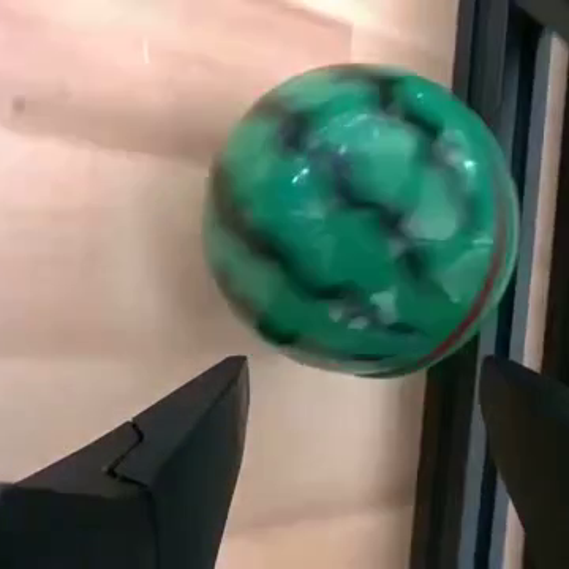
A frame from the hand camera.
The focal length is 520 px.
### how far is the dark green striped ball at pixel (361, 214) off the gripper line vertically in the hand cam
3.8 centimetres up

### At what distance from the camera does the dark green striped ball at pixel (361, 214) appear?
approximately 8.4 centimetres

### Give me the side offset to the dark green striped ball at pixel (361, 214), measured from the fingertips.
0.5 centimetres to the left

